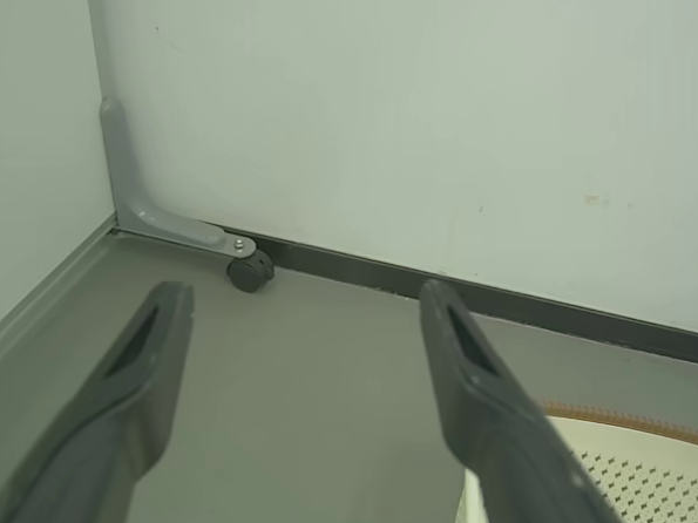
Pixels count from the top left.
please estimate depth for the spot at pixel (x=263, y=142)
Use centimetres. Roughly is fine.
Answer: About 77 centimetres.
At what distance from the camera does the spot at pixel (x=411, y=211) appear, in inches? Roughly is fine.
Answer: Looks like 31 inches.
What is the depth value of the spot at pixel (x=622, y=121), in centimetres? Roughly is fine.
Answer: Roughly 66 centimetres.
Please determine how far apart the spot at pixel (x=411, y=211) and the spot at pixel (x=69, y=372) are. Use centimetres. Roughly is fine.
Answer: Looks like 48 centimetres.
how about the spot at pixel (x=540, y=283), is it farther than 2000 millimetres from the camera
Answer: no
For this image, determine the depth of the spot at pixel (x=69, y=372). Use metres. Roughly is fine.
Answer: The spot at pixel (x=69, y=372) sits about 0.66 metres away.
